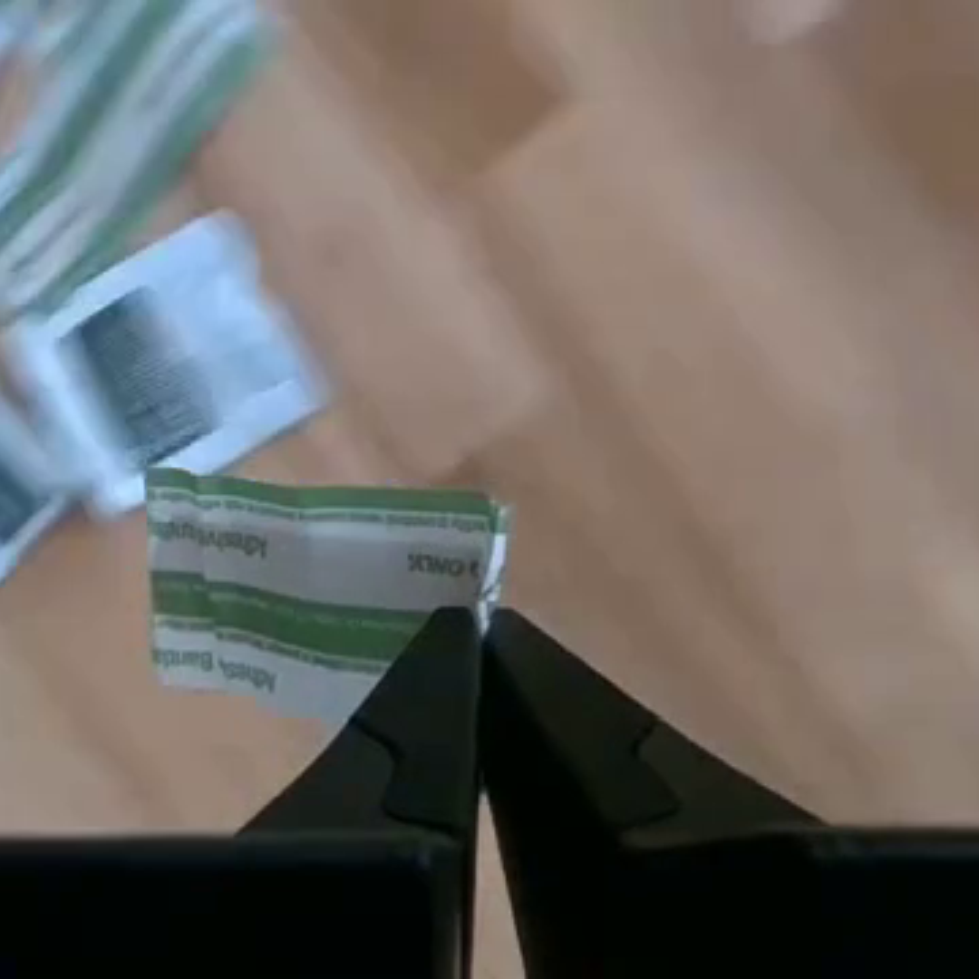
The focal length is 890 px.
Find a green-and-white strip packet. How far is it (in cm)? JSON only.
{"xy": [153, 63], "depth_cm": 19.4}
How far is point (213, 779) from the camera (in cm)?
20.8
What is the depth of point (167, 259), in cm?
19.7
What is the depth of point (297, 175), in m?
0.197
